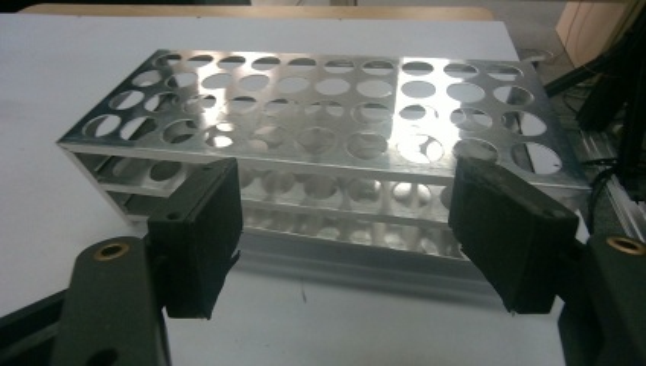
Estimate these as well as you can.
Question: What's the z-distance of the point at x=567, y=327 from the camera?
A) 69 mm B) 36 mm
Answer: A

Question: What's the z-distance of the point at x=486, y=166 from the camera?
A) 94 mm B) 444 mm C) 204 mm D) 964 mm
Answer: A

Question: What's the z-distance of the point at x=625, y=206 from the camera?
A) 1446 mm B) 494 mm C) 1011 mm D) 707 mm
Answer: C

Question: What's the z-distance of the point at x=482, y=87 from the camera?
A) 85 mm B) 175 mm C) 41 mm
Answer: B

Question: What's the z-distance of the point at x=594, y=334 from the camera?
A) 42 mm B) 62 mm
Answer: B

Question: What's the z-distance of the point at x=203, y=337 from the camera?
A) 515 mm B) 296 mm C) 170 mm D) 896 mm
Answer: C

